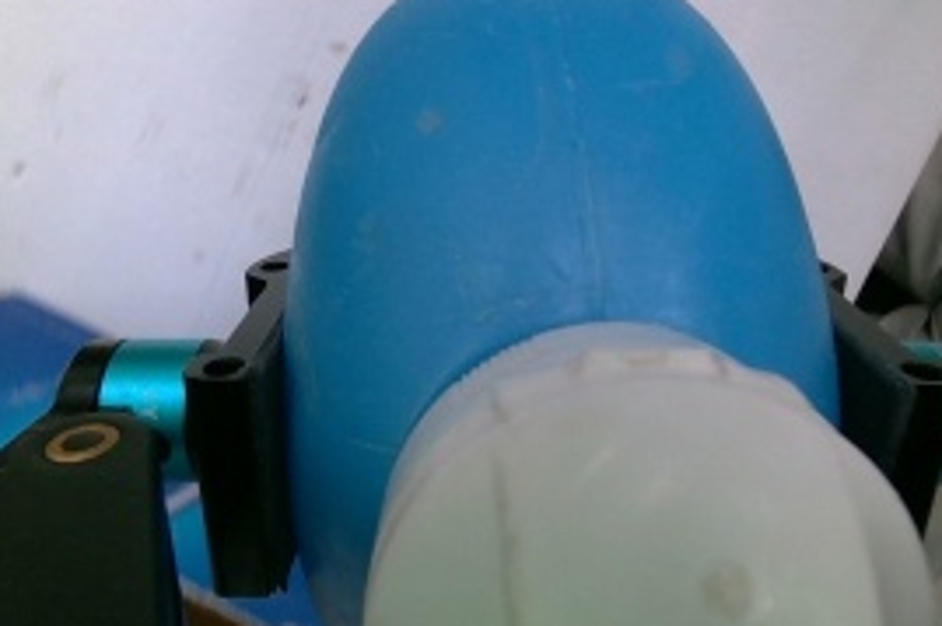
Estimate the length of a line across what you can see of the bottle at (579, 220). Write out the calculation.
Real size ≈ 6.8 cm
Opposite edges: (289, 337), (780, 140)
Size in pixels = √((780 - 289)² + (337 - 140)²) = 529 px
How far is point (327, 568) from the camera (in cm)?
9.0
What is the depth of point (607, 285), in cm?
8.1
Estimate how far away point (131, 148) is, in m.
0.379
